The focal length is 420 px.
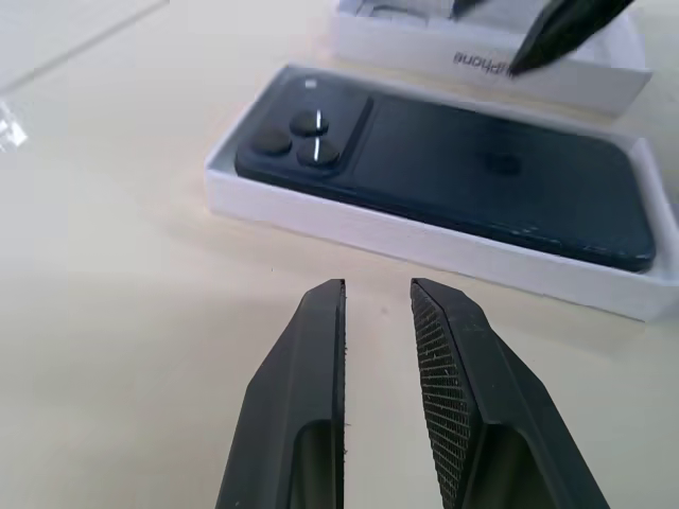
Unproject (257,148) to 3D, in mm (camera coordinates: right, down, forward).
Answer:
(-33, -43, 169)

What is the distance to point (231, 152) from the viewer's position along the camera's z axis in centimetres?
17.8

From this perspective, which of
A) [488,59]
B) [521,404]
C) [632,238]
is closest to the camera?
[521,404]

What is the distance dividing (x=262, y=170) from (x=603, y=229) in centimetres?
13.2

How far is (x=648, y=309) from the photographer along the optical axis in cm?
15.5

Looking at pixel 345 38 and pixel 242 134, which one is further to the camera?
pixel 345 38

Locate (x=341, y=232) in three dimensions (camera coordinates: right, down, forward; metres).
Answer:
(0.001, -0.009, 0.168)

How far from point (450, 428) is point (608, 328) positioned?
12.3 centimetres

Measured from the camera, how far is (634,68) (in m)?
0.23

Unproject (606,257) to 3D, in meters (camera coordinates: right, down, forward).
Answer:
(0.097, 0.000, 0.150)

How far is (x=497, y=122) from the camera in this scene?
199 millimetres

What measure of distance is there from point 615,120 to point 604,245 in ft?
0.47

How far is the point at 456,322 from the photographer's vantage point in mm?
74

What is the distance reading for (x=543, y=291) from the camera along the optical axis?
0.528 ft

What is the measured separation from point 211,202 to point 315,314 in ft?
0.38

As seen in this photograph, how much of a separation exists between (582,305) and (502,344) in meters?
0.12

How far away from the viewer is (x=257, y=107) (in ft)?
0.63

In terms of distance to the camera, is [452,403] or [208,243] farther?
[208,243]

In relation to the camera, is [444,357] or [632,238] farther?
[632,238]

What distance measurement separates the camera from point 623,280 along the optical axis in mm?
148

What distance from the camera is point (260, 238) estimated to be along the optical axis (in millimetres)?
175

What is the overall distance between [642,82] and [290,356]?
0.27 m

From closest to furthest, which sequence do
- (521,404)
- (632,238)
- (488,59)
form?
(521,404) < (632,238) < (488,59)
